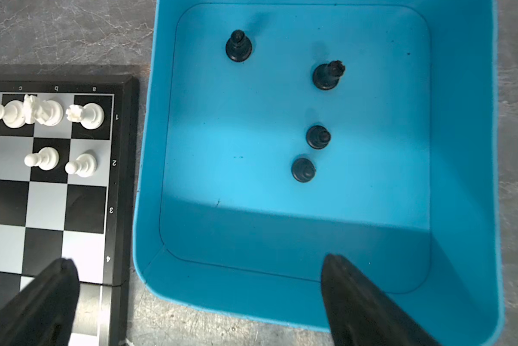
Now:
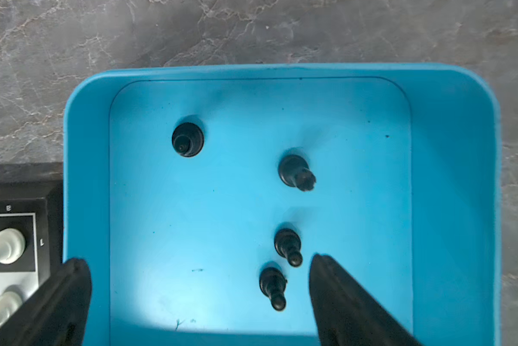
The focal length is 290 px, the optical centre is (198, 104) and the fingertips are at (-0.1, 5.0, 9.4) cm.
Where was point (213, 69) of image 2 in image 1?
out of view
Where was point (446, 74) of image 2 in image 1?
out of view
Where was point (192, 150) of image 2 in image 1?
[242, 57]
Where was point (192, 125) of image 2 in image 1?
[244, 34]
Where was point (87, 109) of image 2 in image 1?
[169, 2]
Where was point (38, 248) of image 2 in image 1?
[113, 121]
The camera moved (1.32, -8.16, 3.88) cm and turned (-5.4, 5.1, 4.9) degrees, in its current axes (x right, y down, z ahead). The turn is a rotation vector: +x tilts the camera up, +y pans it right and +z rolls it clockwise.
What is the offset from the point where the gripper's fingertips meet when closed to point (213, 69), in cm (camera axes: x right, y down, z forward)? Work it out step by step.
Match in image 1: out of view, so can't triangulate
Estimated depth: about 12.3 cm
Right of the camera = (x - centre x) * depth / focal length = (213 - 198) * 12.3 / 290 = 0.6 cm
Down from the camera = (y - centre y) * depth / focal length = (69 - 104) * 12.3 / 290 = -1.5 cm
From the fingertips = (right, down, depth) - fingertips = (0.6, -1.5, 12.3) - (-0.1, 5.0, 9.4) = (0.7, -6.5, 2.9) cm
Between the fingers? no
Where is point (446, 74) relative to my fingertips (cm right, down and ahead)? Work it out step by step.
Match in image 1: out of view, so can't triangulate
Estimated depth: about 12.0 cm
Right of the camera = (x - centre x) * depth / focal length = (446 - 198) * 12.0 / 290 = 10.3 cm
Down from the camera = (y - centre y) * depth / focal length = (74 - 104) * 12.0 / 290 = -1.2 cm
From the fingertips = (right, down, depth) - fingertips = (10.3, -1.2, 12.0) - (-0.1, 5.0, 9.4) = (10.4, -6.2, 2.6) cm
Between the fingers? no
